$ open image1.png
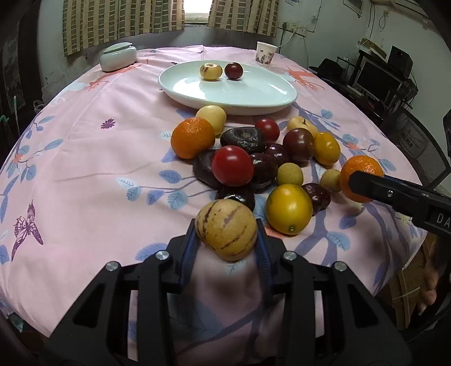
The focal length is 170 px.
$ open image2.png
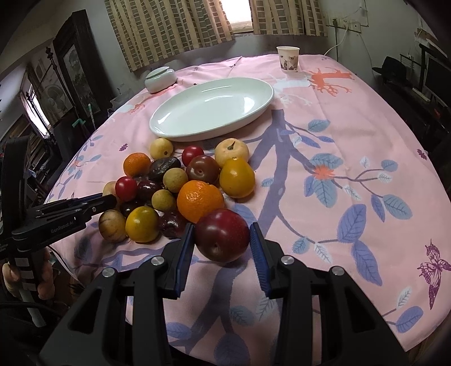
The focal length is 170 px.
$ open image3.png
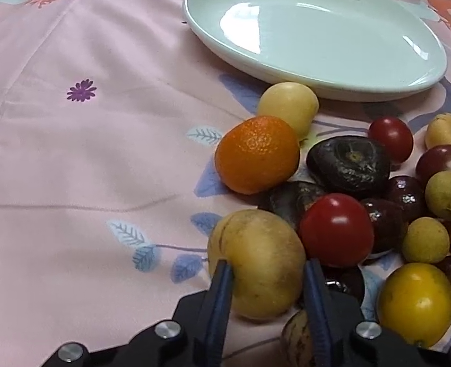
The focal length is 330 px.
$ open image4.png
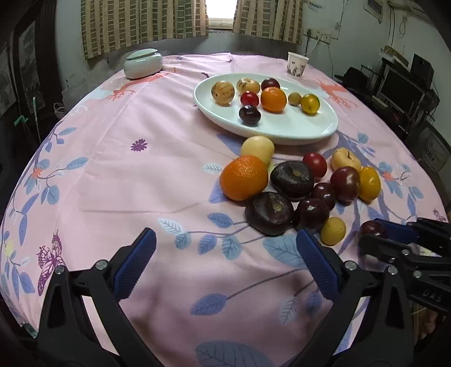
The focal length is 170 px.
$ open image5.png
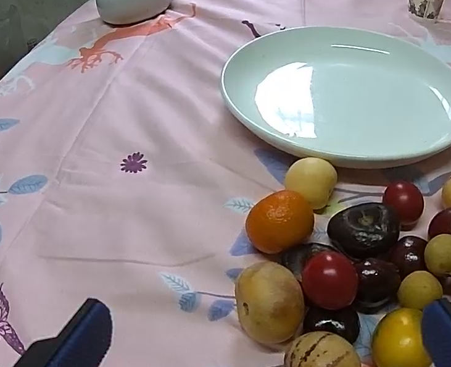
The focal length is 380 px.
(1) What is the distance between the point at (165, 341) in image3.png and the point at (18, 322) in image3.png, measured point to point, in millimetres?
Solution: 110 mm
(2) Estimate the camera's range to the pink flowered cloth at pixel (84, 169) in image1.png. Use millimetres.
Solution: 151 mm
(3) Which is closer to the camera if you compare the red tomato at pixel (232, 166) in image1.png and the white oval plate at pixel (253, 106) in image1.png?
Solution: The red tomato
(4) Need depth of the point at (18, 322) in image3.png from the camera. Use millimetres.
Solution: 129 mm
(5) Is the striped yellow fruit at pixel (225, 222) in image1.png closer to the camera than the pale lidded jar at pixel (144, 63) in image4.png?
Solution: Yep
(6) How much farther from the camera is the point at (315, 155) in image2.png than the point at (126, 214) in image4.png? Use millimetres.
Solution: 50 mm
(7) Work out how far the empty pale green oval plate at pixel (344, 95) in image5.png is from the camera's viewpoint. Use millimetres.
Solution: 379 mm
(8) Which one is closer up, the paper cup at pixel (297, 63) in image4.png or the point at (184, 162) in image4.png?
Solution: The point at (184, 162) in image4.png
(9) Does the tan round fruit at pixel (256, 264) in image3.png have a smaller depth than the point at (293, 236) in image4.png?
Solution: Yep
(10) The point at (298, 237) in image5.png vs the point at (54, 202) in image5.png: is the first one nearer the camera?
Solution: Yep
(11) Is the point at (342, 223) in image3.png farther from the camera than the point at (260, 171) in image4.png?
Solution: Nope
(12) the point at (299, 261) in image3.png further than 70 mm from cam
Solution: Yep
